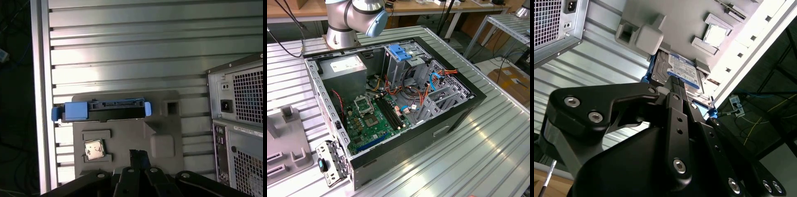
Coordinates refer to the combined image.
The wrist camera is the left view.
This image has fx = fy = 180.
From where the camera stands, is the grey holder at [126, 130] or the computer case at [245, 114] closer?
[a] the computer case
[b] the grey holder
[a]
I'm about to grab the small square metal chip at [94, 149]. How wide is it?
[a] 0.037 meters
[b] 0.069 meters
[a]
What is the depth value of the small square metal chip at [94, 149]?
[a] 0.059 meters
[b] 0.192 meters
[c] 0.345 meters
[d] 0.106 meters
[c]
